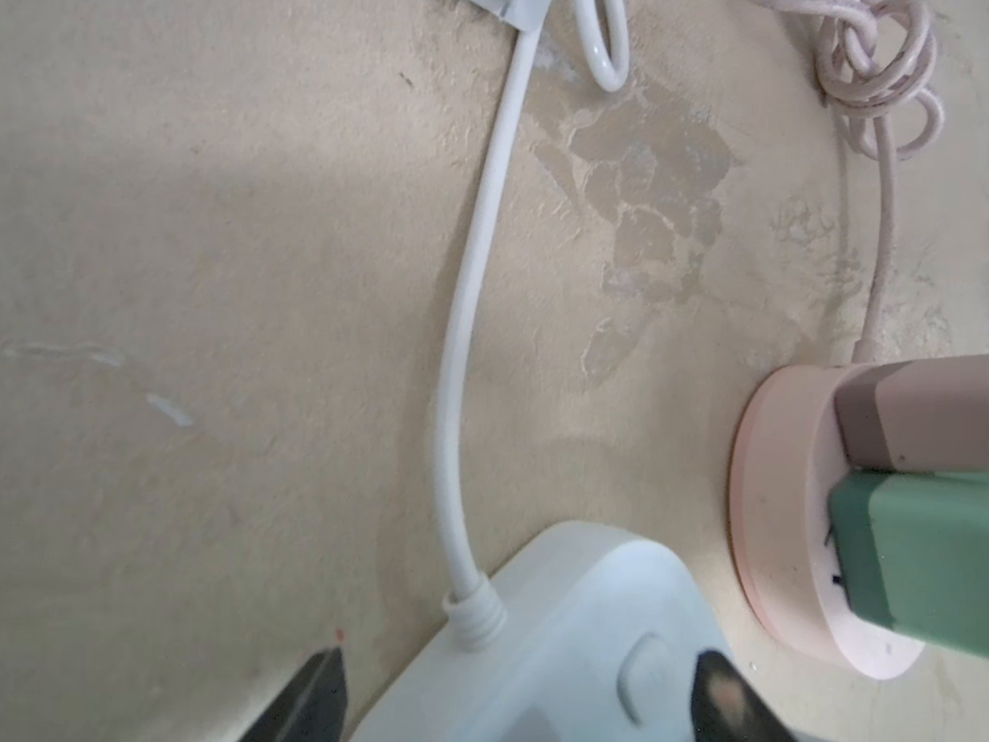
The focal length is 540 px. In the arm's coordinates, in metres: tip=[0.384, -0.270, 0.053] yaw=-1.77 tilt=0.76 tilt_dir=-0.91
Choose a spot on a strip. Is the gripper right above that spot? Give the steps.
Strip: pixel (571, 679)
Where the gripper would land: (420, 553)
Error right in the picture ~ 0.020 m
Error up in the picture ~ -0.019 m
Picture right, in the arm's axes = (cos(yaw), sin(yaw)) = (cos(-1.77), sin(-1.77)) = (-0.198, -0.980)
Picture up, in the arm's axes = (-sin(yaw), cos(yaw)) = (0.980, -0.198)
Move = error right * picture right + error up * picture up = 0.020 * (-0.198, -0.980) + (-0.019) * (0.980, -0.198) = (-0.023, -0.016) m
New position = tip + move = (0.384, -0.270) + (-0.023, -0.016) = (0.361, -0.286) m
Length of the move = sqrt((-0.023)**2 + (-0.016)**2) = 0.028 m
Lined up (within 0.02 m)? 0.028 >= 0.02, so no
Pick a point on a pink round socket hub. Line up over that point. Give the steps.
Pink round socket hub: pixel (779, 479)
Where the gripper would land: (420, 553)
Error right in the picture ~ 0.118 m
Error up in the picture ~ 0.006 m
Picture right, in the arm's axes = (cos(yaw), sin(yaw)) = (cos(-1.77), sin(-1.77)) = (-0.198, -0.980)
Picture up, in the arm's axes = (-sin(yaw), cos(yaw)) = (0.980, -0.198)
Move = error right * picture right + error up * picture up = 0.118 * (-0.198, -0.980) + 0.006 * (0.980, -0.198) = (-0.017, -0.117) m
New position = tip + move = (0.384, -0.270) + (-0.017, -0.117) = (0.367, -0.387) m
Length of the move = sqrt((-0.017)**2 + (-0.117)**2) = 0.118 m
Lined up before moving (within 0.02 m)? 0.118 >= 0.02, so no
